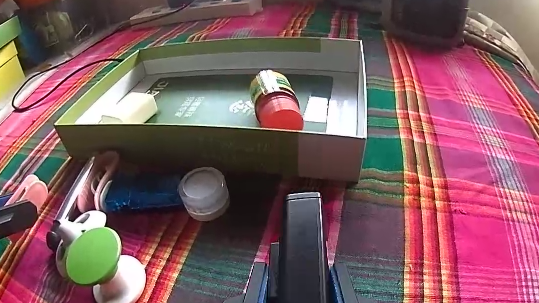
is the white cap near <202, 190> thinner than 1 centimetre across
Return a boolean.
Answer:
False
From this vantage point, how far off is the shallow green box near <186, 135>, in centimeters? Roughly is fine.
Answer:
18 centimetres.
Estimate the distance from the camera to the white cap near <202, 190>. In centimeters, please. Roughly is fine.
Answer:
16 centimetres.
